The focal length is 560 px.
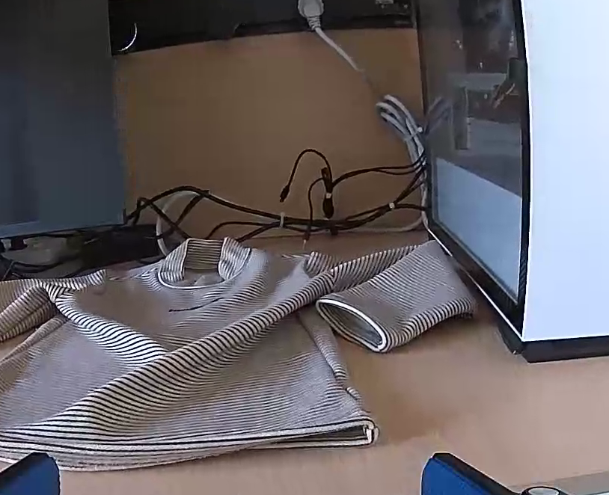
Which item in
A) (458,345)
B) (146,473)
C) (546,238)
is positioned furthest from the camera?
(458,345)

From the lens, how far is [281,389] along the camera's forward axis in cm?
38.2

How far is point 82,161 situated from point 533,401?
0.501 meters

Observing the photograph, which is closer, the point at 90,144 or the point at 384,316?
the point at 384,316

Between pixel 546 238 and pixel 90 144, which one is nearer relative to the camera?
pixel 546 238

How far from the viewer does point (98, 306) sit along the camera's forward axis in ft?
1.702

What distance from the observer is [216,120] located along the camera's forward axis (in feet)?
2.498

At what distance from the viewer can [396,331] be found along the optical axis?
1.441 feet

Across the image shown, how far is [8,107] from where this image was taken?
0.565 metres

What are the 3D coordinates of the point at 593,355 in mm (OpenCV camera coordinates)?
(236, 78, 403)

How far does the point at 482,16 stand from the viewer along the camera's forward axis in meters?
0.422

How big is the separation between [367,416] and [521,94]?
238 millimetres

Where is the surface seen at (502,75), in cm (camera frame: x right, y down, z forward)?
(15.1, -13.4, 39.5)

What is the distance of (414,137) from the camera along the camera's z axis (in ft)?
2.454

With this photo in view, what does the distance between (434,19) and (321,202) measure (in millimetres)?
299

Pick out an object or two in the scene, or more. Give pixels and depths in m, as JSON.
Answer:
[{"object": "white computer case", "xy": [584, 117], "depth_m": 0.354}, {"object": "beige striped long-sleeved sweater", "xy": [173, 364], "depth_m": 0.383}, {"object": "wooden desk", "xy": [568, 417], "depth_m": 0.330}]

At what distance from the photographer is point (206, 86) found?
752 mm

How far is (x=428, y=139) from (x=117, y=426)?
52.8cm
